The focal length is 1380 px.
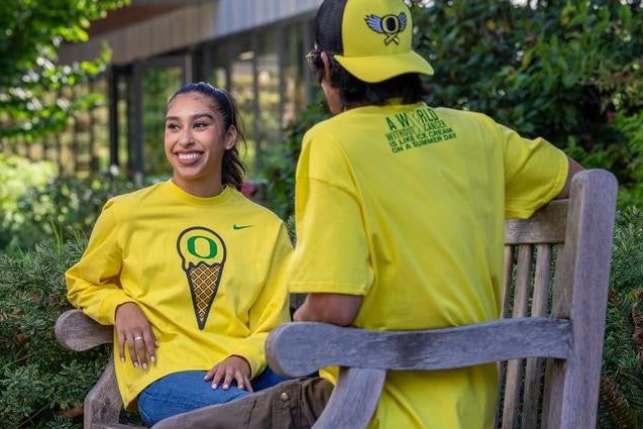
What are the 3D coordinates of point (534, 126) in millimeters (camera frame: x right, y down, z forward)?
(1050, -433, 6785)

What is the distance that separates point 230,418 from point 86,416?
0.80 m

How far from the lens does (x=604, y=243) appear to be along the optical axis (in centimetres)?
285

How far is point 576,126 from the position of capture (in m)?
6.94

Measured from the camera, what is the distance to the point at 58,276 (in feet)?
14.1

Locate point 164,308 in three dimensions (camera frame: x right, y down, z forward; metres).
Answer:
(-0.40, 0.24, 3.52)

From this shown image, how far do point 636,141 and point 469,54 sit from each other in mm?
1532

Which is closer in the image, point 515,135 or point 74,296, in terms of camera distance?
point 515,135

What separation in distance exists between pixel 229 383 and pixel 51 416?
1048 mm

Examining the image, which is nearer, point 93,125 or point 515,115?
point 515,115

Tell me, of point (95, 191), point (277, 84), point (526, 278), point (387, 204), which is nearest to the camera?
point (387, 204)

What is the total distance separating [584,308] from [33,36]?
1243 cm

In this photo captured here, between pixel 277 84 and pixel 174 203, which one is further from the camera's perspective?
pixel 277 84

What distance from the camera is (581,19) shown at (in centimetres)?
654

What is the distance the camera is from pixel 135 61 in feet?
82.3

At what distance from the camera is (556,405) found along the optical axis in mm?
2891

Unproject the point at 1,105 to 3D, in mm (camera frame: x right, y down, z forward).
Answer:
(-3452, -1176, 14826)

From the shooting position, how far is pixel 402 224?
2.68 m

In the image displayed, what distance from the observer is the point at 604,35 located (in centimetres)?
678

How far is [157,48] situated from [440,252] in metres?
21.6

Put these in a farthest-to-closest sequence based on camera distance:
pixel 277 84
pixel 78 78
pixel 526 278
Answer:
pixel 277 84, pixel 78 78, pixel 526 278

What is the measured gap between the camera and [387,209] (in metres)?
2.66

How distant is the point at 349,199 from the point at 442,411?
47cm
